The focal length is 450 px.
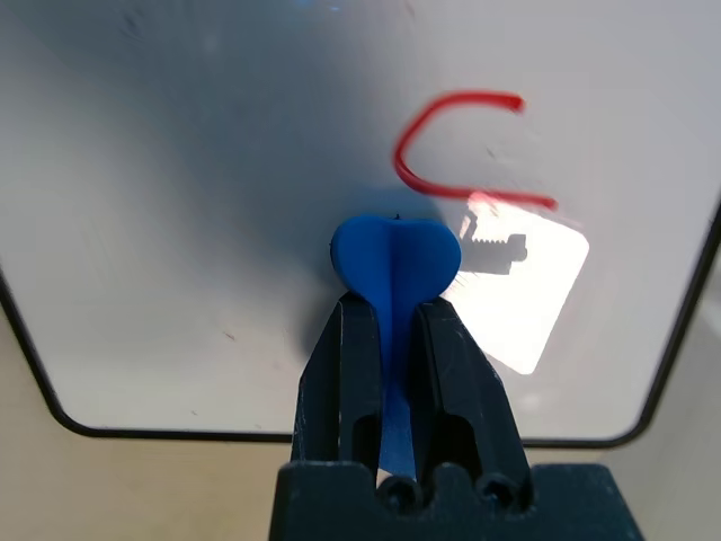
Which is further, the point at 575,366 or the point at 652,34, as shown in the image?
the point at 575,366

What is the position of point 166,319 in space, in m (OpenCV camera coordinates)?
(-0.065, 0.017, 0.153)

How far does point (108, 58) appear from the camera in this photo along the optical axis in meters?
0.116

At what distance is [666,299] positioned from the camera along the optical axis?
14.9 centimetres

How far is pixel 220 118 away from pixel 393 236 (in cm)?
5.9

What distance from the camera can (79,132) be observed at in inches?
4.88

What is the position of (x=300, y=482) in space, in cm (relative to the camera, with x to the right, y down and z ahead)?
(-0.7, 2.9, 6.0)

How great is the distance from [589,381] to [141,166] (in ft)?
0.562

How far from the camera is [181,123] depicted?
124 millimetres

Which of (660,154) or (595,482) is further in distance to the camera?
(660,154)

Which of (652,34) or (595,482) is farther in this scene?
(652,34)

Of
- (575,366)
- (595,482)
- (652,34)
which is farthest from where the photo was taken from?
(575,366)

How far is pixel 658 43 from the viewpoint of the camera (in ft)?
0.372

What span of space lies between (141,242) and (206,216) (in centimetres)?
2.4

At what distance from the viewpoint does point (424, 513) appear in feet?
0.194

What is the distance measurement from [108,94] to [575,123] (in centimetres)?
12.9

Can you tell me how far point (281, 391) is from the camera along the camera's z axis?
0.166 meters

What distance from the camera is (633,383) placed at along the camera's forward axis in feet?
0.549

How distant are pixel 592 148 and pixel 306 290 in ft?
0.315

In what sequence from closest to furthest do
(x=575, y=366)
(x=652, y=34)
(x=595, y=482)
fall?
(x=595, y=482) → (x=652, y=34) → (x=575, y=366)

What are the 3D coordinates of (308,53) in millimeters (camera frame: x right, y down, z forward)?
(-12, -57, 115)

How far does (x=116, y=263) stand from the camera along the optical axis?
0.470 feet

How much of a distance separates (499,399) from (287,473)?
4.4 centimetres
